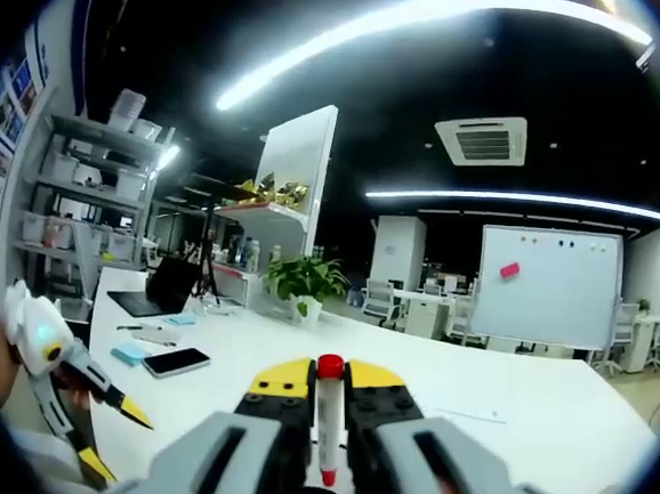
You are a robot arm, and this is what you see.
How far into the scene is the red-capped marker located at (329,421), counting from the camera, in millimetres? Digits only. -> 114
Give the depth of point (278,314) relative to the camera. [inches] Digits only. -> 45.0
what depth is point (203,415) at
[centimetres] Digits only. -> 28.5
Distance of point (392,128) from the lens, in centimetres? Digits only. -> 256.6
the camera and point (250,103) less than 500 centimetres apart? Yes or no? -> Yes
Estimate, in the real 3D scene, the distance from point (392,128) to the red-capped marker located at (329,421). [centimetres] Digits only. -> 298.2
